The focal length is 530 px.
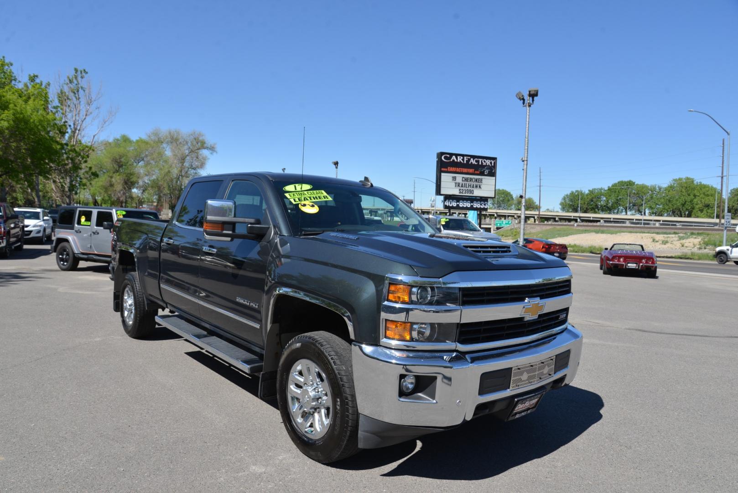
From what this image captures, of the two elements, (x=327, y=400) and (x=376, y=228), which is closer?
(x=327, y=400)

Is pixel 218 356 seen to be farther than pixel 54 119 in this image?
No

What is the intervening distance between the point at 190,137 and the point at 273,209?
55.7 m

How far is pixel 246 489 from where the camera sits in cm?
310

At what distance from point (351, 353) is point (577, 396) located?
2.89 metres

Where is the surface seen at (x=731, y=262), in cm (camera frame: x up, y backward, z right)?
(-108, -3525, 2420)

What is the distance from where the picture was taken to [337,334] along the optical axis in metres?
3.58

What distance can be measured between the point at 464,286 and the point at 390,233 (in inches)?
43.4

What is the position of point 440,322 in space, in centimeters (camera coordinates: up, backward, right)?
(-42, -293, 40)

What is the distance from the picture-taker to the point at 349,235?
12.2 ft

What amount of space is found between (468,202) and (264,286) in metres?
35.2

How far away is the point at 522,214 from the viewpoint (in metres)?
30.0

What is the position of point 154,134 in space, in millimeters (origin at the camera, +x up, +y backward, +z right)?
(11918, -56250, -22841)

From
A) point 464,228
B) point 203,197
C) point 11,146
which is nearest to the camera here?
point 203,197

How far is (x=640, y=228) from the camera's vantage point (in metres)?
68.6

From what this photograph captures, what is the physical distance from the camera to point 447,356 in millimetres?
2945

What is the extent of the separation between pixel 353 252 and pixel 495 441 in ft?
6.11

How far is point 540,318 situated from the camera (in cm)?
356

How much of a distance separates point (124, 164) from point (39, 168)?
26909 mm

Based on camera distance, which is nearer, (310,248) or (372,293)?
(372,293)

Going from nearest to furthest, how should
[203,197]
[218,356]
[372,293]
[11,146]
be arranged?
1. [372,293]
2. [218,356]
3. [203,197]
4. [11,146]

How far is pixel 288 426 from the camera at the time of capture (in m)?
3.62

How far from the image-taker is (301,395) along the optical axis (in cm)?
351
